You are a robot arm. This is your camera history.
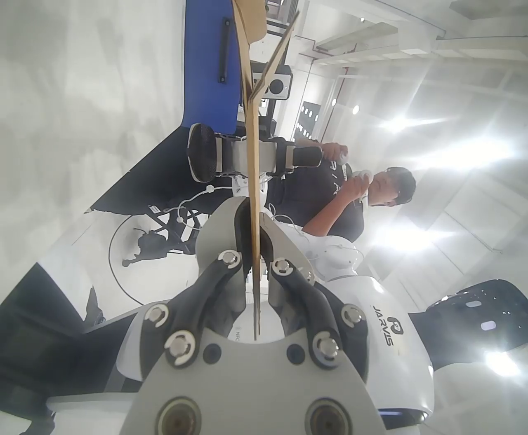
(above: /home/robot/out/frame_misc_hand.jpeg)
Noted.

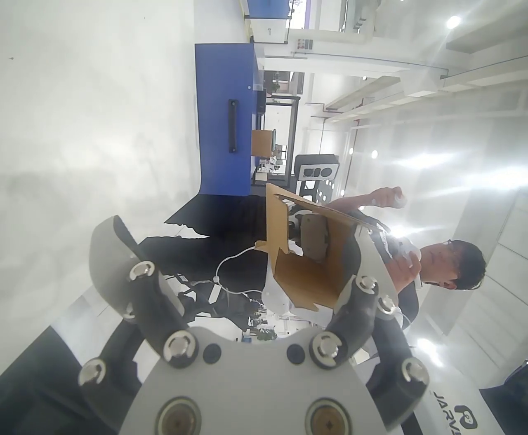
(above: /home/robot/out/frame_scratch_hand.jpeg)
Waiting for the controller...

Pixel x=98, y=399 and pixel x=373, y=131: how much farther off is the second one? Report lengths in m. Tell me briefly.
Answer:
By about 6.65 m.
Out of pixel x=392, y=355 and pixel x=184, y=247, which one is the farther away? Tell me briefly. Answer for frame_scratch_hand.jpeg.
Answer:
That's pixel x=184, y=247.
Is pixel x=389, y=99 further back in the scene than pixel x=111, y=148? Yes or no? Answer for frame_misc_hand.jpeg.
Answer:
Yes.
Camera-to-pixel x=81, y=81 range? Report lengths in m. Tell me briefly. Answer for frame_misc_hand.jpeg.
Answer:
Looks like 0.19 m.
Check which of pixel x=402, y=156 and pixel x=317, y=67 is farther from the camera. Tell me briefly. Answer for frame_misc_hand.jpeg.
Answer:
It would be pixel x=317, y=67.
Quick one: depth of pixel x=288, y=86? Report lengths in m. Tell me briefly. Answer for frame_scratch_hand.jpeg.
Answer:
It's roughly 6.21 m from the lens.
